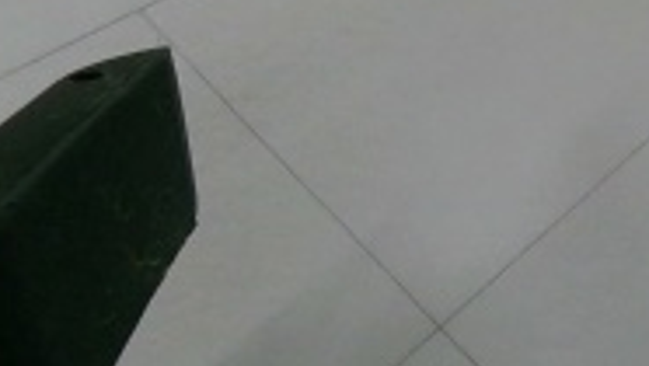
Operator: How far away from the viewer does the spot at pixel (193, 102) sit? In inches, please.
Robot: 6.0 in, roughly.
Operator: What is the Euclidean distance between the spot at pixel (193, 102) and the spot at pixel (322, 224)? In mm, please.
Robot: 36 mm
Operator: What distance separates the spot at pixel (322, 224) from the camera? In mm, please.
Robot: That's 139 mm.
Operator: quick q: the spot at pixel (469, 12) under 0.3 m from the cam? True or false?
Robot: true
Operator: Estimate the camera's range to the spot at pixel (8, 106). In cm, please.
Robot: Depth: 15.2 cm.
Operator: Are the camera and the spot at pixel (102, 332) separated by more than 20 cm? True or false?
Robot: false
